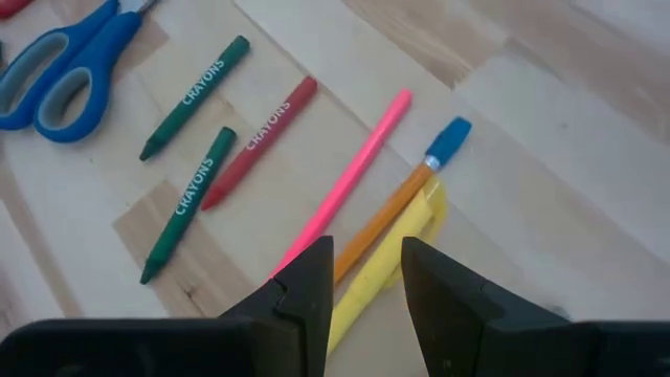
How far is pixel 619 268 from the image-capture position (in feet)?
0.456

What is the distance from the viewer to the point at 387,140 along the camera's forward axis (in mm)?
169

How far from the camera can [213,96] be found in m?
0.191

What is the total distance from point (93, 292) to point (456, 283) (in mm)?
180

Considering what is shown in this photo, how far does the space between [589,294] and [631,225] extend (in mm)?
35

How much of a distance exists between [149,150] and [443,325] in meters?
0.172

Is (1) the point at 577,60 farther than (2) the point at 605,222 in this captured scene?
Yes

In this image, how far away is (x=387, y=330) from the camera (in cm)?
14.6

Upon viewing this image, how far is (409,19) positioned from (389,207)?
0.107 meters

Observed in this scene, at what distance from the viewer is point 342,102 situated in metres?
0.178

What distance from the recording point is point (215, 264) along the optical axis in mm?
165

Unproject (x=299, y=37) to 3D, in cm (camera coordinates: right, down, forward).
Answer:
(-2.1, -8.8, 19.4)

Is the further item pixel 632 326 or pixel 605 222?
pixel 605 222

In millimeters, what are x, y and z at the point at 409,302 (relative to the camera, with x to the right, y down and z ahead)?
(21, 32, 97)

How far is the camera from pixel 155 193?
180 millimetres

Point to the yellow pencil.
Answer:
[396, 254]

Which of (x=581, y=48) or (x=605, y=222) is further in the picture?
(x=581, y=48)

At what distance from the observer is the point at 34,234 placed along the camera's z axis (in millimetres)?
184
